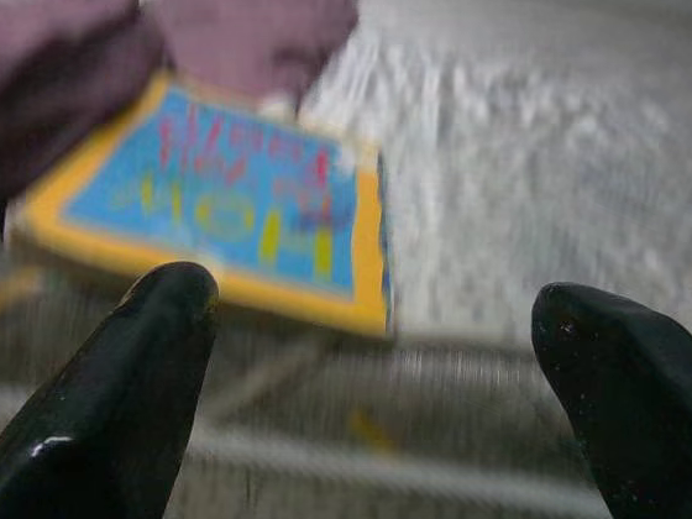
Prompt: How far from the camera would you say the picture book at <219, 200> is?
Options: 1.088 meters | 0.530 meters | 0.258 meters | 0.126 meters
Response: 0.258 meters

Prompt: Which would the camera see as farther away: the surface at <328, 48> or the surface at <506, 158>?
Options: the surface at <328, 48> | the surface at <506, 158>
Response: the surface at <328, 48>

Prompt: What's the depth of the surface at <273, 245> in this frame?
Options: 0.402 meters | 0.151 meters | 0.246 meters
Response: 0.246 meters

Prompt: Camera-to-surface at <277, 324> range?
Options: 0.109 meters | 0.220 meters
Response: 0.220 meters

Prompt: how far between the picture book at <219, 200> and the surface at <277, 324>
Options: 0.078 meters | 0.152 meters
Response: 0.078 meters

Prompt: I'm trying to figure out if the surface at <590, 121> or the surface at <587, 381> is closer to the camera. Which?
Options: the surface at <590, 121> | the surface at <587, 381>
Response: the surface at <587, 381>

Prompt: From where this photo was taken, how far away is the surface at <530, 433>?
Options: 0.345 meters | 0.234 meters
Response: 0.234 meters

